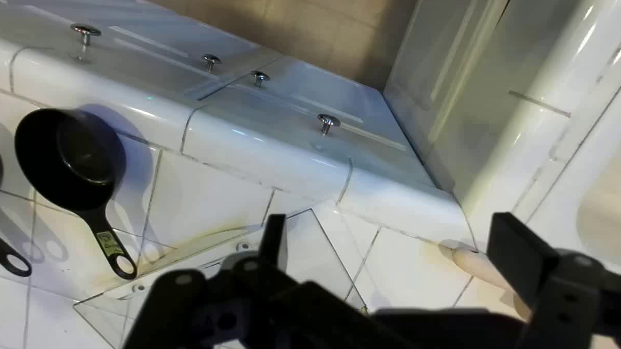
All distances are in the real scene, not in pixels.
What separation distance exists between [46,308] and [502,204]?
1.692 feet

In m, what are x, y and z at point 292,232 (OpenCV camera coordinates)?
(-0.019, 0.060, 0.383)

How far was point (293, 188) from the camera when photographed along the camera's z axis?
0.36 metres

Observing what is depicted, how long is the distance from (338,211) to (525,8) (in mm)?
290

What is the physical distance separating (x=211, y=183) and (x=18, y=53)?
192mm

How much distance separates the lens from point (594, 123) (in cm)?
32.8

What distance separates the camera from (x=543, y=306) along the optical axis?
8.7 centimetres

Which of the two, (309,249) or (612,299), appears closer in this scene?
(612,299)

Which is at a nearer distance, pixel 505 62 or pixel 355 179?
pixel 355 179

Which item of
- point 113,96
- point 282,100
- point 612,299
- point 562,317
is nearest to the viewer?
point 562,317

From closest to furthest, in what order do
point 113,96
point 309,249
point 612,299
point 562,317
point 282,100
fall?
point 562,317, point 612,299, point 113,96, point 309,249, point 282,100

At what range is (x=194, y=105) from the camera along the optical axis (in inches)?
14.19

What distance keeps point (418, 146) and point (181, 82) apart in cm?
34.9

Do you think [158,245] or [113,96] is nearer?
[113,96]

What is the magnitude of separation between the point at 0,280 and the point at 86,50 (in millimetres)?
279

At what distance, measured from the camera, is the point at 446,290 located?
0.40m

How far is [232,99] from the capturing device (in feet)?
1.39

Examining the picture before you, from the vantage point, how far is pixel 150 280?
367 mm

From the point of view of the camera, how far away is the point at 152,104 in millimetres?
343

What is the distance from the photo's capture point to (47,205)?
389mm

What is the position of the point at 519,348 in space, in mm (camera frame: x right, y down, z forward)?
(41, 34, 72)

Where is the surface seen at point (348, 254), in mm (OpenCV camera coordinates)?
(40, 82, 389)

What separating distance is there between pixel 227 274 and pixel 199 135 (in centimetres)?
25.3
